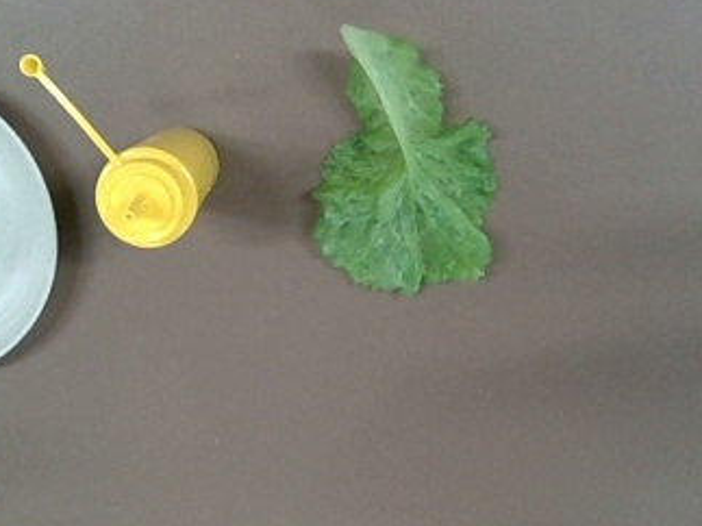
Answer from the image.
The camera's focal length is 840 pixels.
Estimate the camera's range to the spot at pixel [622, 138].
approximately 53.4 cm
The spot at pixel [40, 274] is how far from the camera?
approximately 52.4 cm
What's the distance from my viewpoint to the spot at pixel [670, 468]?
approximately 58.7 cm
